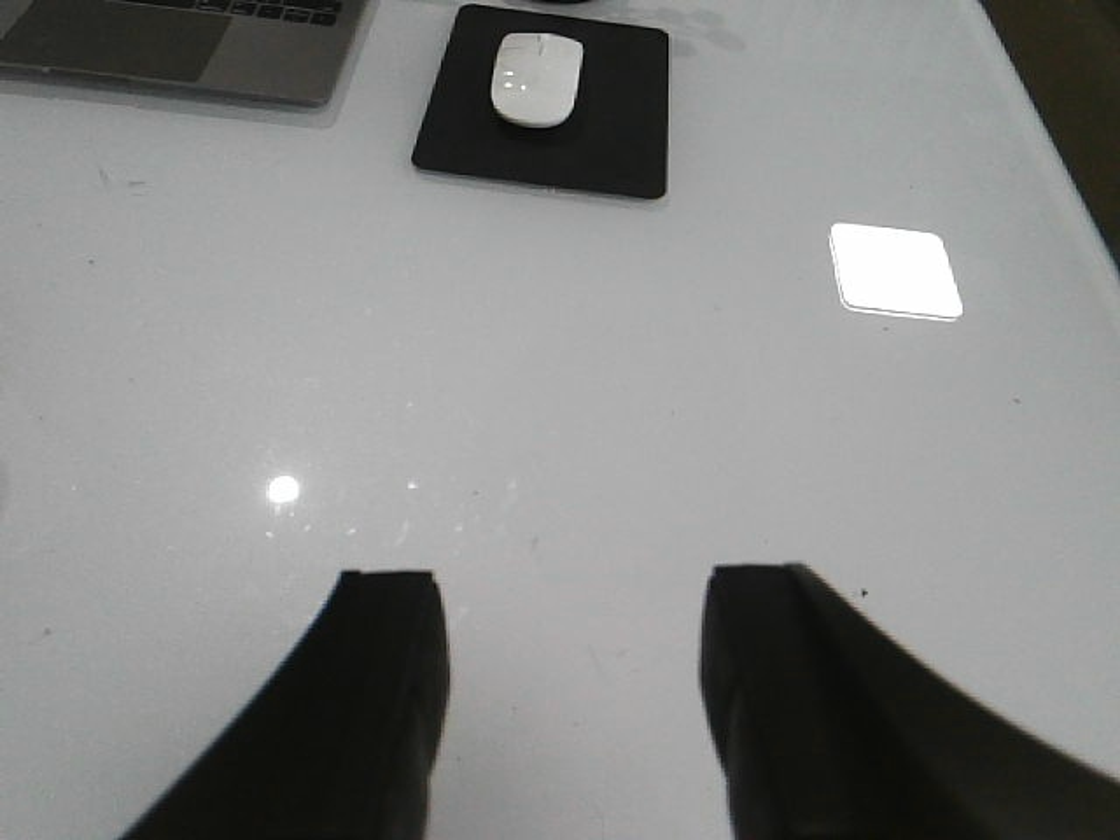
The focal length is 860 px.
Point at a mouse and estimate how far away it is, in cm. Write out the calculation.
Location: (534, 83)
Endpoints: (494, 74), (576, 85)
Apparent size = √((576 − 494)² + (85 − 74)²) = 83 px
Real size ≈ 5.5 cm
Distance from the camera = focal length × real size / apparent size = 860 × 5.5 / 83 = 57.0 cm
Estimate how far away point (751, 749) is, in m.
0.090
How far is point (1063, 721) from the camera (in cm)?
36.2
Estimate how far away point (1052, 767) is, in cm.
7.2
